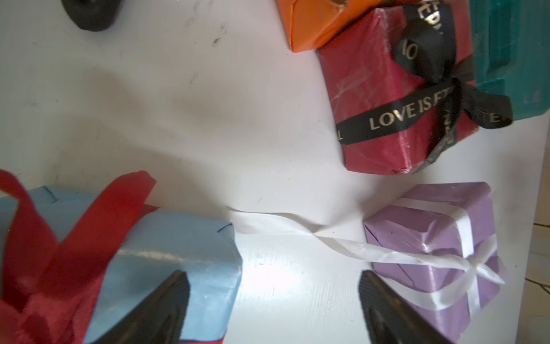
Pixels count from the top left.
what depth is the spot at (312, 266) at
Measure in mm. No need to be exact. 229 mm.
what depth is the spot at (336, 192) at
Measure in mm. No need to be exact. 235 mm.
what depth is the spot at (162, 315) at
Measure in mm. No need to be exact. 74 mm.
